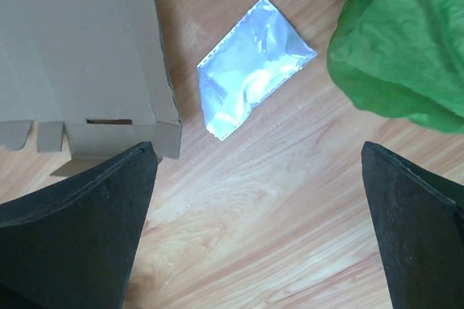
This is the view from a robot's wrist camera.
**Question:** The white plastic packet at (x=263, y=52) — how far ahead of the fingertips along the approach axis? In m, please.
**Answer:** 0.088 metres from the fingertips.

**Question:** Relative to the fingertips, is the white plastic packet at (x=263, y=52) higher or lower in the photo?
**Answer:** In the photo, the white plastic packet at (x=263, y=52) appears higher than the fingertips.

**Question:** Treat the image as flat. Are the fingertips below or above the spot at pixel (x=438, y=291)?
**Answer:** The fingertips appear above the spot at pixel (x=438, y=291) in the image.

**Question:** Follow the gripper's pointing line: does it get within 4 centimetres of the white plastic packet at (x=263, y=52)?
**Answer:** yes

